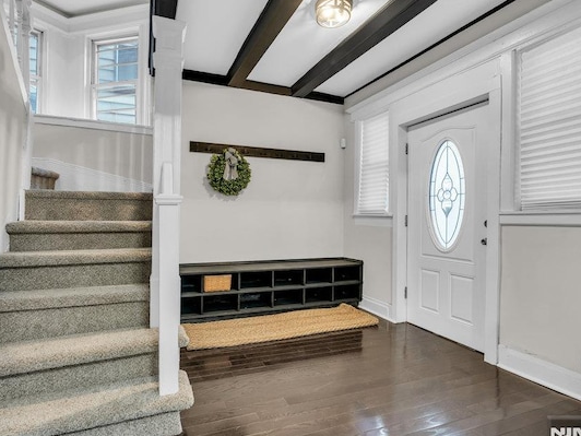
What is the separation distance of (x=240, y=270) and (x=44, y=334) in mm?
1780

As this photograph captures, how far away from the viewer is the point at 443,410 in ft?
6.24

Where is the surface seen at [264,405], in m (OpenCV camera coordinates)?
(-0.15, 1.03, 1.86)

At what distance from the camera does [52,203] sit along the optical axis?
239 cm

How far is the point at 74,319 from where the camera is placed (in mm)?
1683

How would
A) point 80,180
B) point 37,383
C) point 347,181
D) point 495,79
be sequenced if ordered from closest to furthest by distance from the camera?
point 37,383
point 495,79
point 80,180
point 347,181

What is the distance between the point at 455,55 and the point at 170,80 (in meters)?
2.27

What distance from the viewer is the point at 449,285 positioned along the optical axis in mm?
3036

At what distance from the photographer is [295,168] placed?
3.96m

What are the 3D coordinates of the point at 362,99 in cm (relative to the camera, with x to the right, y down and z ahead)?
(80, -134, 391)

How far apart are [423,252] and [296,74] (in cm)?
220

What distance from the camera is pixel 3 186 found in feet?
6.31

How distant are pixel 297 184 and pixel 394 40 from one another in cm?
172

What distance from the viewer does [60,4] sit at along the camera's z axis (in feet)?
11.9

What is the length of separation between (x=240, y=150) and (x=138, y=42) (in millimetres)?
1850

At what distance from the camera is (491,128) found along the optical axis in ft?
8.44

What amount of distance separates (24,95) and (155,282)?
6.26 ft

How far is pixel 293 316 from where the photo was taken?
3334 millimetres

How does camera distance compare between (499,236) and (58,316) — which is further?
(499,236)

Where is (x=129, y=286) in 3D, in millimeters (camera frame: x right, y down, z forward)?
(-935, 398, 1906)

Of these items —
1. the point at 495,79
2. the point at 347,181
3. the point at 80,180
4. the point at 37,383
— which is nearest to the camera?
the point at 37,383

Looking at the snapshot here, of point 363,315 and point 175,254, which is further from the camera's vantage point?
point 363,315

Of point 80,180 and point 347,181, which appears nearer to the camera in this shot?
point 80,180
